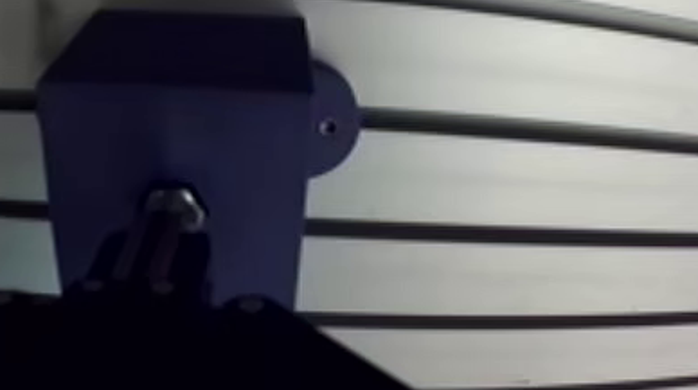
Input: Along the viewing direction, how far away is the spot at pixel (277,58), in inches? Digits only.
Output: 7.8
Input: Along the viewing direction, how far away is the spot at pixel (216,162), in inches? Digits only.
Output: 7.3
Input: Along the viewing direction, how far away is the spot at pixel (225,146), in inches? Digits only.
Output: 7.2
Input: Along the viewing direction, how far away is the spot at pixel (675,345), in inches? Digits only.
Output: 13.6
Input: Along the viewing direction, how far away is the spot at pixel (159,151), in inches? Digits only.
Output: 7.1
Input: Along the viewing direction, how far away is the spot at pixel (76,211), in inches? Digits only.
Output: 7.4
